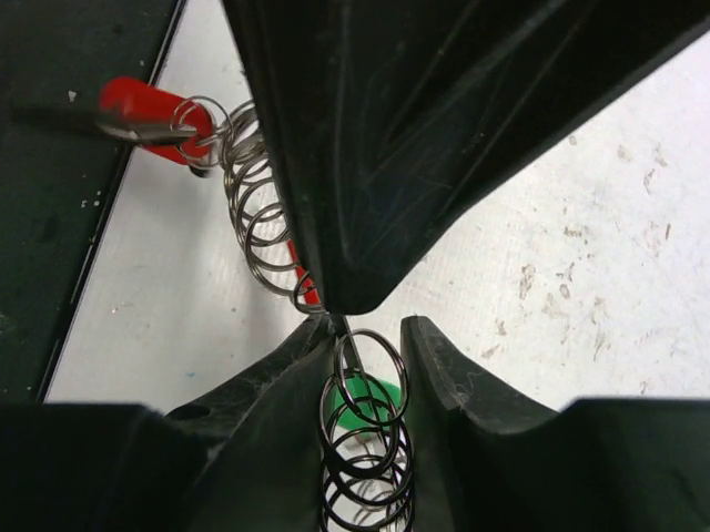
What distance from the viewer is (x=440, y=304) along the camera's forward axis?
0.27 metres

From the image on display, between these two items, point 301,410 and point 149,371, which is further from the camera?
point 149,371

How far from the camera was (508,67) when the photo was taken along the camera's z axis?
0.06 m

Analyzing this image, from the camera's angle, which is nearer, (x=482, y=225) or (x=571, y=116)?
(x=571, y=116)

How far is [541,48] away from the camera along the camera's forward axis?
64 millimetres

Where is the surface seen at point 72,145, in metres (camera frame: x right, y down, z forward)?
(-0.118, -0.051, 0.206)

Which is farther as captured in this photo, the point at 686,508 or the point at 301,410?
the point at 301,410

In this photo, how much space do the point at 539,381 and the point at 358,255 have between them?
257mm

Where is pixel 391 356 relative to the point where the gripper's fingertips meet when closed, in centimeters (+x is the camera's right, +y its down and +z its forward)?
(1.5, 3.0, 10.7)

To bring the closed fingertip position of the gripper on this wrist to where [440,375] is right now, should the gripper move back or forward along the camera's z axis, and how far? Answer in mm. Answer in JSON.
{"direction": "back", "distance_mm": 57}

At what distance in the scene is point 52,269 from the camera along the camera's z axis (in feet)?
0.67

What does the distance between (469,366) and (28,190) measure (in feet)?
0.63

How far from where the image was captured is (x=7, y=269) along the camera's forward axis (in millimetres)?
197

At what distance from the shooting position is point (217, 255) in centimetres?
22.7

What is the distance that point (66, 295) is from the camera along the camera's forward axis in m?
0.20

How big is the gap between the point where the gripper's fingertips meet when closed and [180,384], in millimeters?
114

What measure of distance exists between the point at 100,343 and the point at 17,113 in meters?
0.10

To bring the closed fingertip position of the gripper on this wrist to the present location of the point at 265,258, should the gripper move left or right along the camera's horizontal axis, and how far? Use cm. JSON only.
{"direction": "left", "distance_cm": 4.7}

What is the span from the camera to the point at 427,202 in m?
0.08

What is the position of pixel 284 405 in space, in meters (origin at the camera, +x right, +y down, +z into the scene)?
(-0.012, 0.023, 0.080)

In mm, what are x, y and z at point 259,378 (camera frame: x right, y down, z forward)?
(-18, 21, 93)

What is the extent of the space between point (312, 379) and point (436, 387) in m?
0.03

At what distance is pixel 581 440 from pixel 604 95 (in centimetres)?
5.5

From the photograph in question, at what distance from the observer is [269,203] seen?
23.5cm

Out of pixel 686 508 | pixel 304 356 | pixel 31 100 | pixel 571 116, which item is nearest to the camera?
pixel 686 508

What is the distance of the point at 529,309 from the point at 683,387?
0.531 feet

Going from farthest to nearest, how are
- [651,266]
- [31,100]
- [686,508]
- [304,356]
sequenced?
[651,266], [31,100], [304,356], [686,508]
